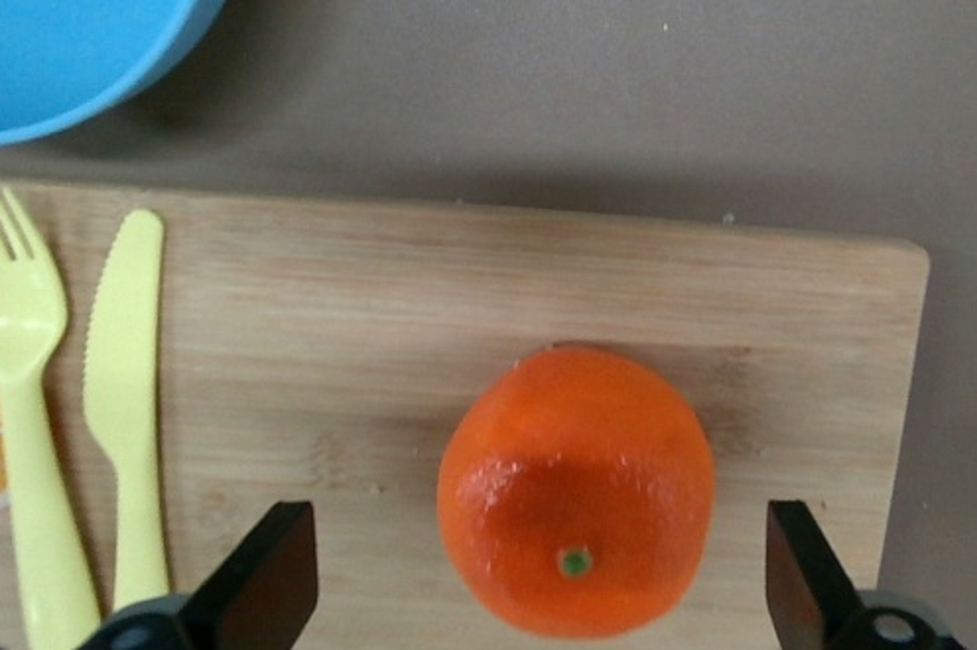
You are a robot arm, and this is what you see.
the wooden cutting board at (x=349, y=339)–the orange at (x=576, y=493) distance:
3.5 inches
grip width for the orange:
2.9 inches
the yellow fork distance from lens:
8.9 inches
